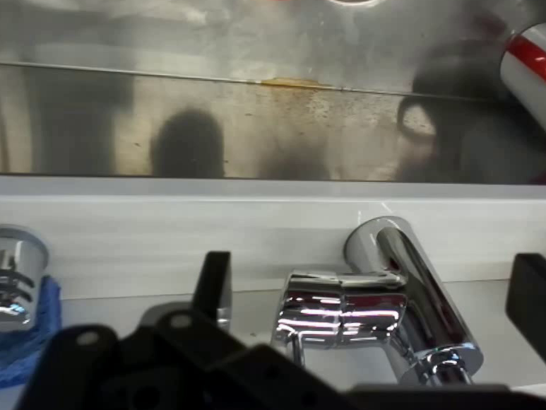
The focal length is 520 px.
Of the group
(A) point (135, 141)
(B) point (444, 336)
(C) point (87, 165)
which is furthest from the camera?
(A) point (135, 141)

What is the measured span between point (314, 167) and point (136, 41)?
18.1 centimetres

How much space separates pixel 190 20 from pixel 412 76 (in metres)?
0.22

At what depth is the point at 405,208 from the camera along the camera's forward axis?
37.0cm

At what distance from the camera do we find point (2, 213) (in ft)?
0.96

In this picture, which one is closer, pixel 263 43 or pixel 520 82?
pixel 263 43

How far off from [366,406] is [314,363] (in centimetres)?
27.7

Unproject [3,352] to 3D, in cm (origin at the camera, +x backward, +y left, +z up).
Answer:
(-28.1, 14.7, -8.0)

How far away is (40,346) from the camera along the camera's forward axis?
0.934 feet

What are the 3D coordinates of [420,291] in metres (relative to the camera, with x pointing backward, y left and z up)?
(-0.325, -0.093, -0.054)

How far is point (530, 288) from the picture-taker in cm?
14.7

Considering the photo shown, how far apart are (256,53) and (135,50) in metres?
0.10

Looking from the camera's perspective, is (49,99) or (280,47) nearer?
(49,99)

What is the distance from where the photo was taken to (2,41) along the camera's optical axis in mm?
397

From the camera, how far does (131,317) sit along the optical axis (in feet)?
1.15

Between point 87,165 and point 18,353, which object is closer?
point 18,353

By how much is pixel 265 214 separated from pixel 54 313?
0.14m

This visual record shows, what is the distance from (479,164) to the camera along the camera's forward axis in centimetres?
45.3

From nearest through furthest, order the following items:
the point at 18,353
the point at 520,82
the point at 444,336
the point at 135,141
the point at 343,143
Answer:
the point at 18,353 → the point at 444,336 → the point at 135,141 → the point at 343,143 → the point at 520,82

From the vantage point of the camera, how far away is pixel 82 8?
39.7 centimetres

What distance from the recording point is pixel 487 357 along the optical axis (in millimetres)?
386

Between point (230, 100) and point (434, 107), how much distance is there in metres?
0.21

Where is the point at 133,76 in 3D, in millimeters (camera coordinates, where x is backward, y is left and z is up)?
(-439, 118, 108)
